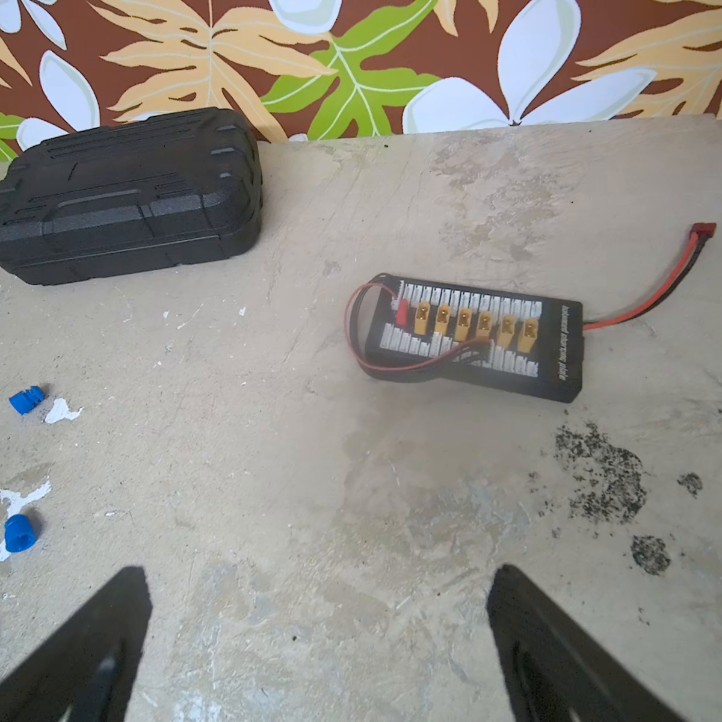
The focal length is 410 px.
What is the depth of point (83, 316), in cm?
37.6
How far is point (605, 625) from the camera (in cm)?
20.6
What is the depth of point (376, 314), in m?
0.30
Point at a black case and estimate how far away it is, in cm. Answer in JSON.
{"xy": [139, 197], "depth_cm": 33.8}
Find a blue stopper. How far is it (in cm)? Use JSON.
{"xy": [19, 530], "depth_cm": 26.8}
